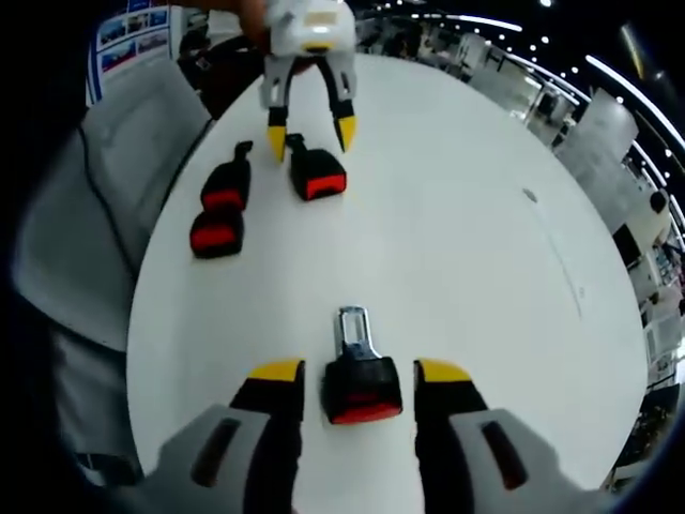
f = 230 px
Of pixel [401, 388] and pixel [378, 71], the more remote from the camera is pixel [378, 71].
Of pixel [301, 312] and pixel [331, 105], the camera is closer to pixel [301, 312].
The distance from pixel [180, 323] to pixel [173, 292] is 3 centimeters.
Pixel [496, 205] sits 29 centimeters from the camera.
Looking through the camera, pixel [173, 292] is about 17 centimeters away.
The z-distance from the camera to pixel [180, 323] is 15 centimeters.
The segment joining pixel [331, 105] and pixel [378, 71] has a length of 81 centimeters.
